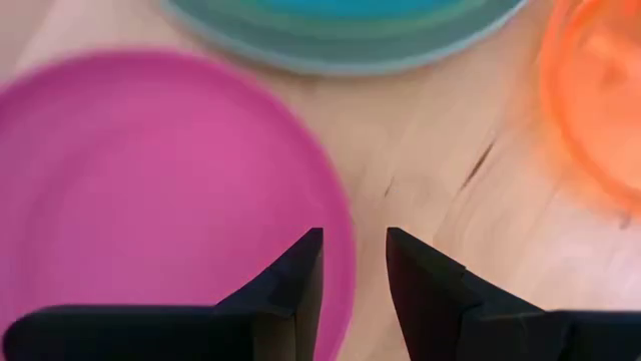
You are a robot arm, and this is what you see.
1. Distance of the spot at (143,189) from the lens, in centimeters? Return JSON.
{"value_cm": 16.2}
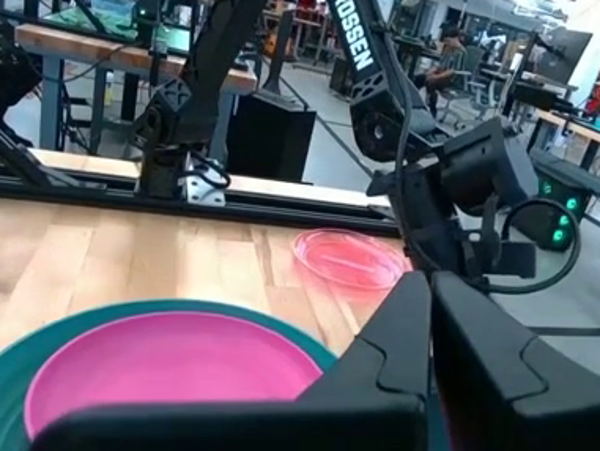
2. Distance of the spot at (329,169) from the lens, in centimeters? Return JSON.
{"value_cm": 338.7}
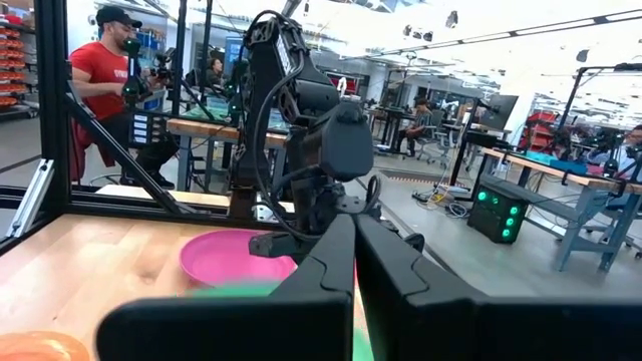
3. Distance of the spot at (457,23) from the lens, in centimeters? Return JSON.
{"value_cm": 459.6}
